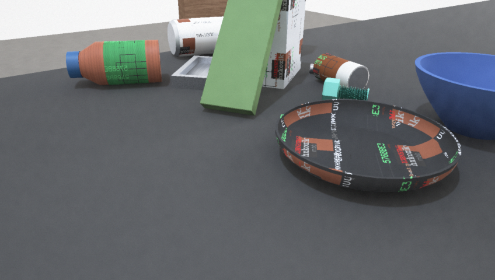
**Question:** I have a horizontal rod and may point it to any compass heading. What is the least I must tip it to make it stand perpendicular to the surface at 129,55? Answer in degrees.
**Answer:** About 34 deg

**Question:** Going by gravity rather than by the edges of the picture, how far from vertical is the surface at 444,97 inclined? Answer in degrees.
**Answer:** About 31 deg

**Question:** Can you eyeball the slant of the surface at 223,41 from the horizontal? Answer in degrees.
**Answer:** About 49 deg

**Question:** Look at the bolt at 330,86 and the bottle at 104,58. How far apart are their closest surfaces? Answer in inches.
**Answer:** About 7.3 inches

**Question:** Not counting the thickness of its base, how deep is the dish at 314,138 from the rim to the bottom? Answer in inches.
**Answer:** About 0.8 inches

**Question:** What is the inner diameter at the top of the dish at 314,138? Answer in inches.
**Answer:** About 5.2 inches

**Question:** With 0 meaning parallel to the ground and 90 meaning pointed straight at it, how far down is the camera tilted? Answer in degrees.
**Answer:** About 27 deg

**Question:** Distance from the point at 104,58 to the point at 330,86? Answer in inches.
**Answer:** About 9.7 inches

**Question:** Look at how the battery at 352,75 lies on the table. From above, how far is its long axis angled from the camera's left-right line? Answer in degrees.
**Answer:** About 60 deg

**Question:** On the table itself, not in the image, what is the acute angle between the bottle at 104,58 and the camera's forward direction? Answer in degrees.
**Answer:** About 78 deg

